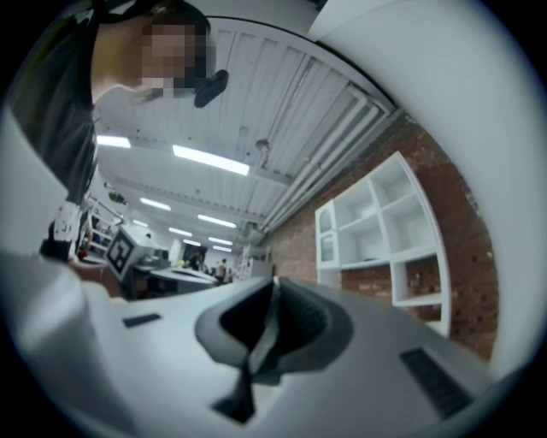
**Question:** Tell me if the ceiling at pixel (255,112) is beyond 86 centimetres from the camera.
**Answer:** yes

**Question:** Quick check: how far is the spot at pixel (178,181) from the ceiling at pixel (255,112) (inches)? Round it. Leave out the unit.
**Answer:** 107

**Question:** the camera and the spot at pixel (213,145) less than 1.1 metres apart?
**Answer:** no

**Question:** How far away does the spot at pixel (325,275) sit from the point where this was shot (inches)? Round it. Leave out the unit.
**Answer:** 46

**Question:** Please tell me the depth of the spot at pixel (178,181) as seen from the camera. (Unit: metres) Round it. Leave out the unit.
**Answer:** 2.80

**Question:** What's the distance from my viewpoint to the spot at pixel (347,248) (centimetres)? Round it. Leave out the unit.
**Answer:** 104

